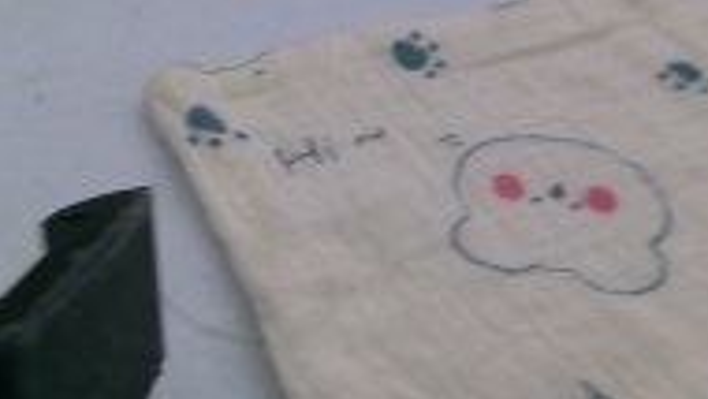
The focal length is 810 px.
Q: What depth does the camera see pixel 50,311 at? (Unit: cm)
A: 7.2 cm.
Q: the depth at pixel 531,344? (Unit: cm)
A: 16.8 cm.
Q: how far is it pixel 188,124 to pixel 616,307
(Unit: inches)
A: 4.4 in.
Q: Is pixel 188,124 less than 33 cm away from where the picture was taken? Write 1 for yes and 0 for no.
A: 1
